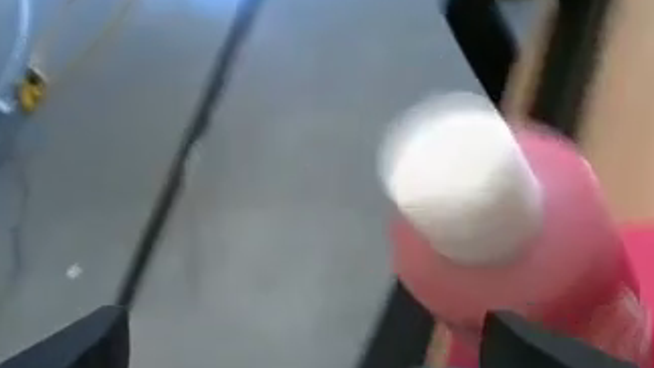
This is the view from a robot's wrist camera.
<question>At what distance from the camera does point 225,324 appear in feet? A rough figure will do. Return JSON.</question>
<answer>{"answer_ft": 5}</answer>
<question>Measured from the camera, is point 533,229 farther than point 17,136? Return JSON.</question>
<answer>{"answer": false}</answer>
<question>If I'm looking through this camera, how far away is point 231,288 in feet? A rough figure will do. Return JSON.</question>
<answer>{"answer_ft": 5}</answer>
